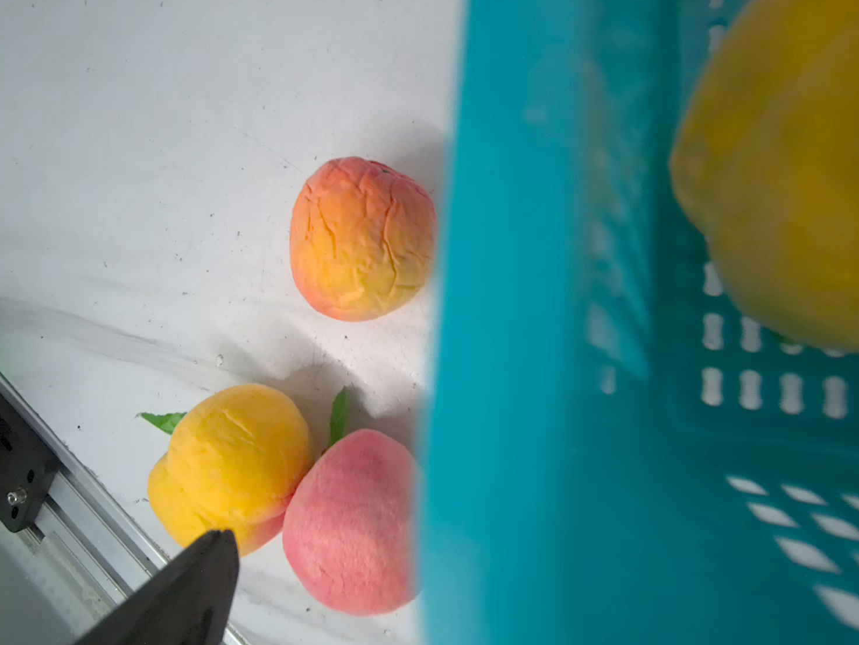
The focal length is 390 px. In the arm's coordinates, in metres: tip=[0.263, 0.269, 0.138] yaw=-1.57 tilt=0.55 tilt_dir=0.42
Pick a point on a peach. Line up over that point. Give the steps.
Peach: pixel (365, 223)
Spot straight below the gripper: (478, 439)
Error right in the picture ~ -0.037 m
Error up in the picture ~ 0.092 m
Picture right, in the arm's axes = (cos(yaw), sin(yaw)) = (cos(-1.57), sin(-1.57)) = (0.001, -1.000)
Picture up, in the arm's axes = (-sin(yaw), cos(yaw)) = (1.000, 0.001)
Move = error right * picture right + error up * picture up = -0.037 * (0.001, -1.000) + 0.092 * (1.000, 0.001) = (0.092, 0.037) m
New position = tip + move = (0.263, 0.269) + (0.092, 0.037) = (0.355, 0.306) m
Length of the move = sqrt(0.092**2 + 0.037**2) = 0.099 m
Lined up already (within 0.02 m)? 0.099 >= 0.02, so no
